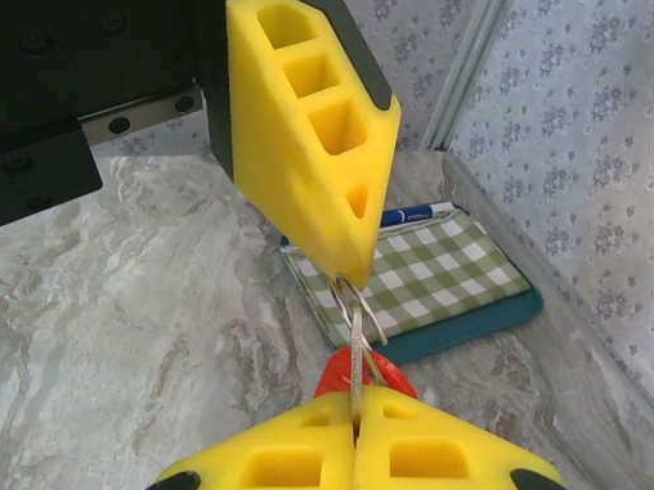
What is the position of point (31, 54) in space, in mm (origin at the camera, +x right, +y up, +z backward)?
(-64, 41, -109)

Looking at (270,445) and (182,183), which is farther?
(182,183)

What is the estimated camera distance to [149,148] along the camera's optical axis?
768 millimetres

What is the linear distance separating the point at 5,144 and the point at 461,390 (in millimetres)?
511

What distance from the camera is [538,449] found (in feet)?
1.68

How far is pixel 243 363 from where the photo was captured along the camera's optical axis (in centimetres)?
51.4

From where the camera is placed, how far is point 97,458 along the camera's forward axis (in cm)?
42.5

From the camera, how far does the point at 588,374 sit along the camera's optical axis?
0.60 meters

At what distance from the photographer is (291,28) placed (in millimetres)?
108

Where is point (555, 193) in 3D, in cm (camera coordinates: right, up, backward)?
(33.1, 7.5, -71.1)

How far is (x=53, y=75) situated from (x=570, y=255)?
2.327 ft

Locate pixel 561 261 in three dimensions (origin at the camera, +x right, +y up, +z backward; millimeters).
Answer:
(339, -24, -712)

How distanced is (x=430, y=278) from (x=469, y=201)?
0.732ft

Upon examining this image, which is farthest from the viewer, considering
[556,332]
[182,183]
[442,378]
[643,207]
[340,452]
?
[182,183]

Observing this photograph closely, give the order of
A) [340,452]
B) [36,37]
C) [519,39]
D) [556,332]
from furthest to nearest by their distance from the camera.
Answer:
[519,39] → [556,332] → [36,37] → [340,452]

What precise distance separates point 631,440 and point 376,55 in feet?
2.05

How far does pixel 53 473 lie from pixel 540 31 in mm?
782

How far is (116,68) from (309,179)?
6.1 cm

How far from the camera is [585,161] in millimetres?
660

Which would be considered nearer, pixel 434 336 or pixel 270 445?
pixel 270 445

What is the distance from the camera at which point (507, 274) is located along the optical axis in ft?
2.19

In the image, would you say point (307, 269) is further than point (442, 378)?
Yes

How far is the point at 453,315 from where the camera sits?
1.981 feet
